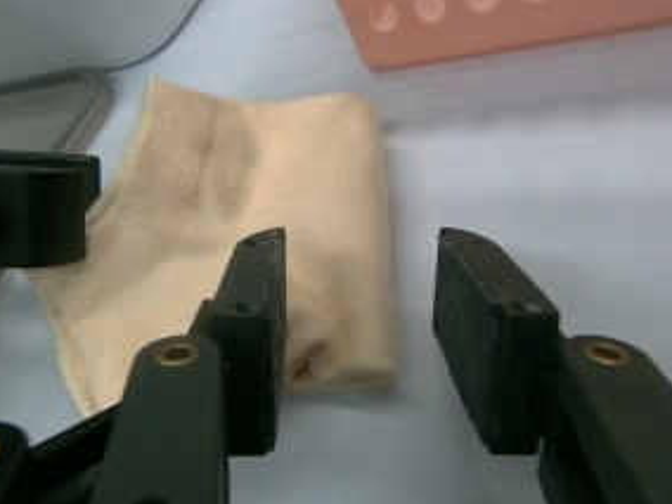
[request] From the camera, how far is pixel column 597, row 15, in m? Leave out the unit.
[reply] 0.148
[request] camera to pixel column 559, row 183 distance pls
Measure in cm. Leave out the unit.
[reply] 13.2
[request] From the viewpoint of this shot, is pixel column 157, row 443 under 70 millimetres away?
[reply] Yes
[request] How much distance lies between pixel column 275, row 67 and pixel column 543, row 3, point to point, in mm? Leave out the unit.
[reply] 106
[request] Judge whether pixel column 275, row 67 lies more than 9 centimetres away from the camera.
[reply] Yes
